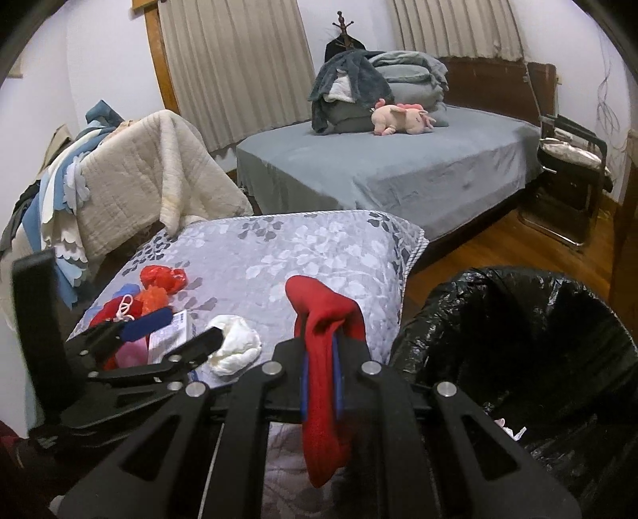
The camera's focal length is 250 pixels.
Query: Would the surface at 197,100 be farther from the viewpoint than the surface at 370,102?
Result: yes
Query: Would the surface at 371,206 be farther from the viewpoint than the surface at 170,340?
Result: yes
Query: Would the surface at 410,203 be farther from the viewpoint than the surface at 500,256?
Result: no
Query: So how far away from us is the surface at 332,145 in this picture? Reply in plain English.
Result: 98.4 cm or so.
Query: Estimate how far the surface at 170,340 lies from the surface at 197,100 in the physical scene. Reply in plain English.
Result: approx 247.0 cm
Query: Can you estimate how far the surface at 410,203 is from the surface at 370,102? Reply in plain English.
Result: roughly 74.5 cm
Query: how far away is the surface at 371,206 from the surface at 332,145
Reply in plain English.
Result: I get 50.2 cm.
